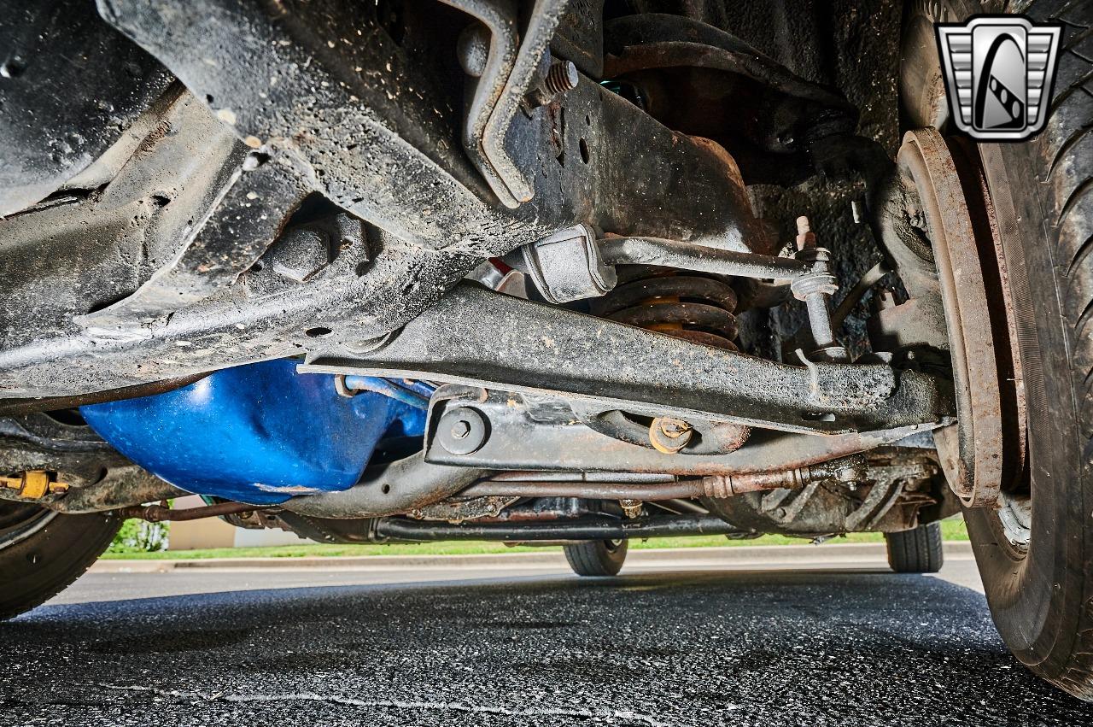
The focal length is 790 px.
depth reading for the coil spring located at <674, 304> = 26 inches
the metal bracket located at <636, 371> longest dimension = 19 inches
